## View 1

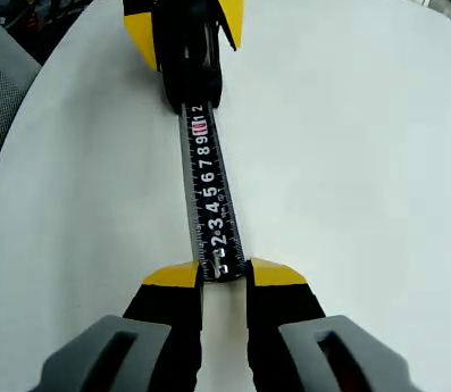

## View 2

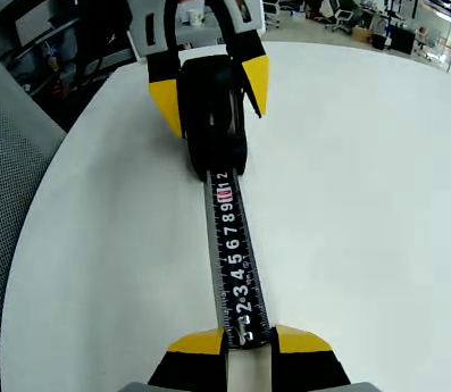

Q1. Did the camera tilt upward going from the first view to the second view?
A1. yes

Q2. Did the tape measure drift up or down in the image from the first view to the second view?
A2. down

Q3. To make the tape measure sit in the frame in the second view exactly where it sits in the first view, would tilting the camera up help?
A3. no

